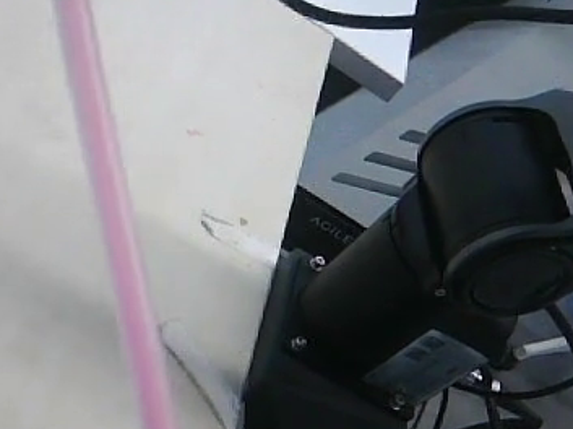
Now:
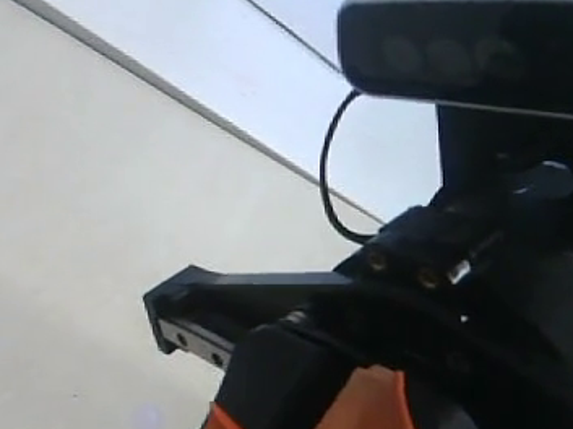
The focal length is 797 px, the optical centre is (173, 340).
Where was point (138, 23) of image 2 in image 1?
out of view
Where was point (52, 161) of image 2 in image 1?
out of view
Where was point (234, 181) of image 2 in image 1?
out of view
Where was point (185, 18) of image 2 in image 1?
out of view
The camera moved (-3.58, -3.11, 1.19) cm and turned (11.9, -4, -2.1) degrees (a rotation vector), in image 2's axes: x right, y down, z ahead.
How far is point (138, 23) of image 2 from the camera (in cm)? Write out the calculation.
Same point in image 1: out of view, so can't triangulate
Estimated depth ≈ 79.6 cm
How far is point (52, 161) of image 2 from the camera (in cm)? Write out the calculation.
Same point in image 1: out of view, so can't triangulate
Estimated depth ≈ 59.3 cm
